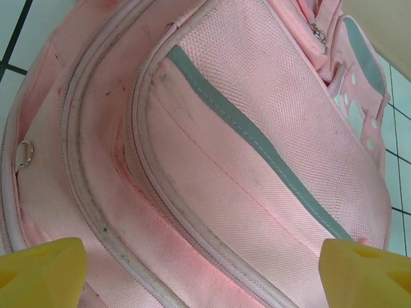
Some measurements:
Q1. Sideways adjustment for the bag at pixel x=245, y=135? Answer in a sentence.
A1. It's 2.2 cm right.

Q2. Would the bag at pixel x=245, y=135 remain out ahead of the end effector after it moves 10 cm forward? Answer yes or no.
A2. No

